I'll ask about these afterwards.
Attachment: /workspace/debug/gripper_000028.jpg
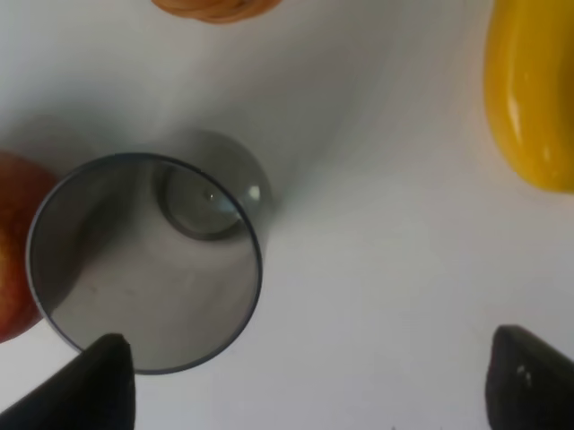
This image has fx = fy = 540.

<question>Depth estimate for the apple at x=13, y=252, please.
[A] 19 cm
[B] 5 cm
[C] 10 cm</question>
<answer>[A]</answer>
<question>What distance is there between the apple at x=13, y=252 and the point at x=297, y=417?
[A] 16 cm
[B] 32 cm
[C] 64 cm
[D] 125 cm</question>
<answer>[A]</answer>
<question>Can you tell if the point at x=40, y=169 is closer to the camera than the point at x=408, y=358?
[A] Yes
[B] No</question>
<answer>[A]</answer>
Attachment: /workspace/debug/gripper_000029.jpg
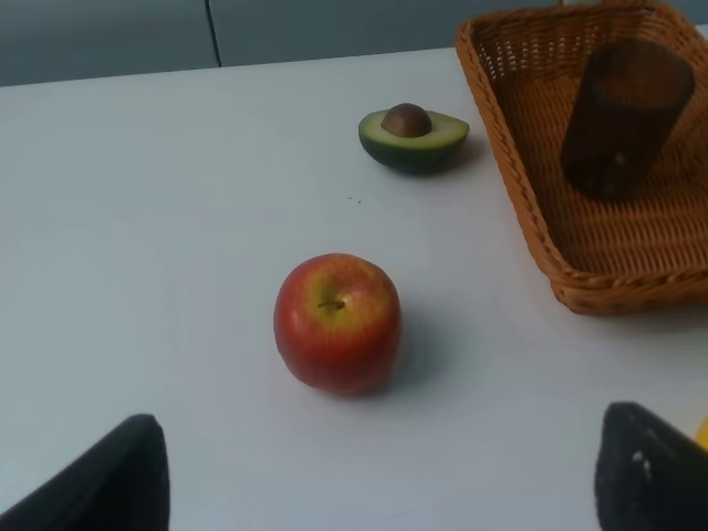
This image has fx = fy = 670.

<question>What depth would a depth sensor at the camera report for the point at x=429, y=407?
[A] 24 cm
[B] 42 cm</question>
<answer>[B]</answer>
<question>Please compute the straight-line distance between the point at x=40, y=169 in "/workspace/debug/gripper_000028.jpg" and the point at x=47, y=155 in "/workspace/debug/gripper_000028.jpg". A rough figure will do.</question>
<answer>2 cm</answer>
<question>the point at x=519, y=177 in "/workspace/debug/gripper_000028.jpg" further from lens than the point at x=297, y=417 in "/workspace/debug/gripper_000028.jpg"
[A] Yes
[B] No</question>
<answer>[B]</answer>
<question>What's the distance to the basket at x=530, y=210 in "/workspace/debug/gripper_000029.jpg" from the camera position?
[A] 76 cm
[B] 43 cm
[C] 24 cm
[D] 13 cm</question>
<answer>[B]</answer>
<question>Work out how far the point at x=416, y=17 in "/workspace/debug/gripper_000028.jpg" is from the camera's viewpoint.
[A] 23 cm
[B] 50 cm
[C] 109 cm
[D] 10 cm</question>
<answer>[A]</answer>
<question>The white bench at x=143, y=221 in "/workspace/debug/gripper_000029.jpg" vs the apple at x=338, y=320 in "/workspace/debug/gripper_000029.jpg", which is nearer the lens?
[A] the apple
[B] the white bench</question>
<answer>[A]</answer>
